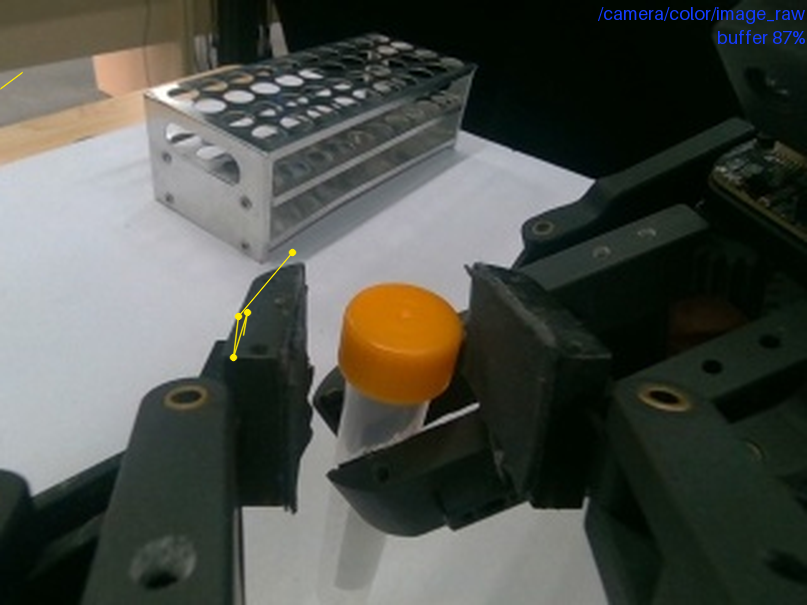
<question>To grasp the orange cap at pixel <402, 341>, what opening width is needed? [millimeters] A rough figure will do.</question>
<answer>20</answer>
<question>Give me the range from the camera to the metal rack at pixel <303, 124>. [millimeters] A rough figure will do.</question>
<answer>315</answer>
